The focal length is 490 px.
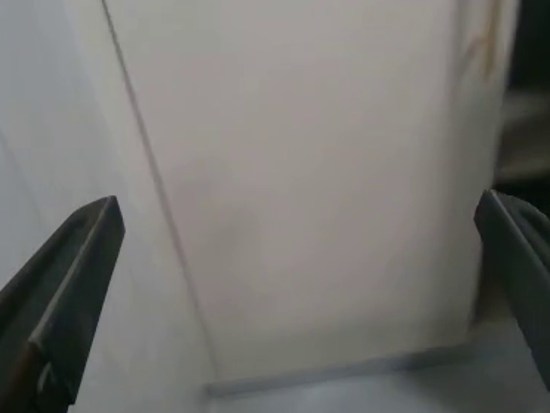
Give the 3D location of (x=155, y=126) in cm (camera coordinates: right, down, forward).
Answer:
(-14.2, -9.5, 57.9)

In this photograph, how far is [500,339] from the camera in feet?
2.90

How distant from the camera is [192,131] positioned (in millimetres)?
602

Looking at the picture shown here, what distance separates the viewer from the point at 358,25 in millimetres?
563

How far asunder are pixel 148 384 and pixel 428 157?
464 mm

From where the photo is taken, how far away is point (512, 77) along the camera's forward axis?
615 mm

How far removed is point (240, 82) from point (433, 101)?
248 millimetres

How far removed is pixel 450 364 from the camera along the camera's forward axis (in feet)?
2.81

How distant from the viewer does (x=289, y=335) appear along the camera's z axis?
839 millimetres

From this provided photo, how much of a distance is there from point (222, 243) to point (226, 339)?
0.21 metres

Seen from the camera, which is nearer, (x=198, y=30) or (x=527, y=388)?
(x=198, y=30)

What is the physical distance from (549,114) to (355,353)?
0.51m

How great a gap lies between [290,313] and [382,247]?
0.19 meters

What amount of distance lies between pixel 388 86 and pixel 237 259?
323 millimetres

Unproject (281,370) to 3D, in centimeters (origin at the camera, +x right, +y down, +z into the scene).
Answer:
(1.2, 30.4, 88.0)

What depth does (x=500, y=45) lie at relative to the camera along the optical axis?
58.3 cm

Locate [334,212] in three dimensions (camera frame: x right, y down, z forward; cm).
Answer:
(8.6, 0.9, 70.3)

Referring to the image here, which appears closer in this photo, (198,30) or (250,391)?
(198,30)

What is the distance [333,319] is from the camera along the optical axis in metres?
0.83

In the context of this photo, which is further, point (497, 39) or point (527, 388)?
point (527, 388)

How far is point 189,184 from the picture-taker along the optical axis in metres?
0.64
